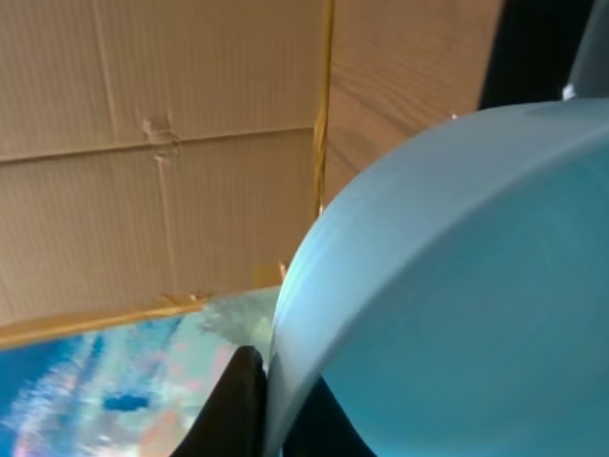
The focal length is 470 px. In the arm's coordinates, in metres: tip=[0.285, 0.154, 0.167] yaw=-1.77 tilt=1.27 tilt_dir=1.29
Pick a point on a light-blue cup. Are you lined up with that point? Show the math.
Light-blue cup: at (567, 302)
Spot straight below the gripper: (592, 299)
Offset right in the picture ≈ -0.005 m
Offset up in the picture ≈ -0.003 m
Picture right, in the arm's axes = (cos(yaw), sin(yaw)) = (cos(-1.77), sin(-1.77)) = (-0.198, -0.980)
Picture up, in the arm's axes = (-sin(yaw), cos(yaw)) = (0.980, -0.198)
Move = offset right × picture right + offset up × picture up = -0.005 × (-0.198, -0.980) + (-0.003) × (0.980, -0.198) = (-0.002, 0.005) m
Target = tip + move = (0.285, 0.154) + (-0.002, 0.005) = (0.283, 0.159) m
Length of the move = √((-0.002)² + 0.005²) = 0.005 m
Lined up (within 0.02 m)? 0.005 < 0.02, so yes
